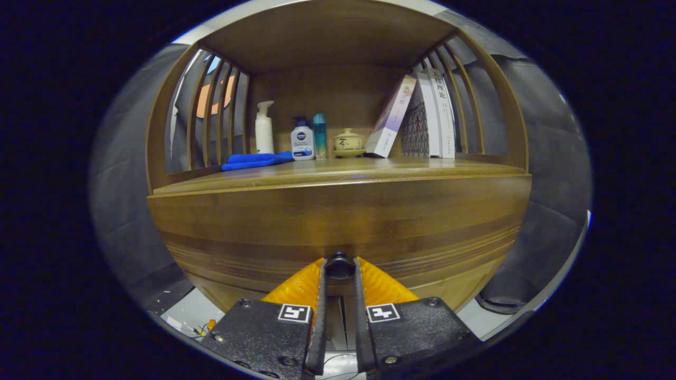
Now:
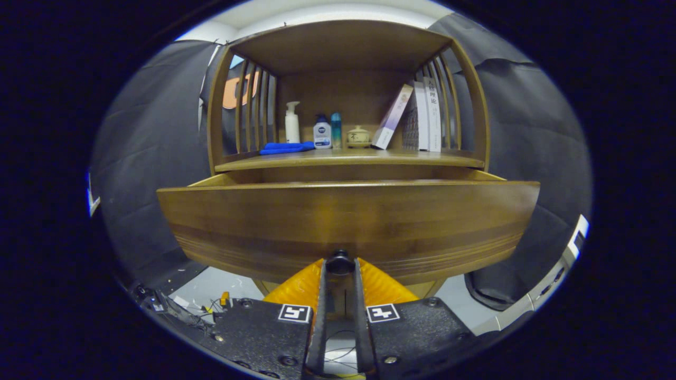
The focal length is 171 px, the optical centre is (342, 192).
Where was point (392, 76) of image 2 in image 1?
[385, 71]
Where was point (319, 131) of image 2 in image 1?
[298, 138]
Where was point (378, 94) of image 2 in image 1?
[370, 91]
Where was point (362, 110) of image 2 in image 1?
[351, 111]
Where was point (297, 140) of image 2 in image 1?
[269, 150]
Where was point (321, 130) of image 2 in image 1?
[300, 136]
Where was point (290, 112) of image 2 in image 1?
[262, 114]
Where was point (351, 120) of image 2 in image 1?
[339, 122]
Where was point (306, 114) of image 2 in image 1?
[281, 117]
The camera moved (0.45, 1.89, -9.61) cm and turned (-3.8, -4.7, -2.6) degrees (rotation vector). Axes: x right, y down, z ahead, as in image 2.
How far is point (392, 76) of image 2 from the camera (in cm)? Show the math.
Match in image 1: (385, 71)
Lens distortion: too large to triangulate
Depth by eye ≈ 47.7 cm
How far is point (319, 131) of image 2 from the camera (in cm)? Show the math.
Match in image 1: (298, 138)
Lens distortion: too large to triangulate
Depth by eye ≈ 54.7 cm
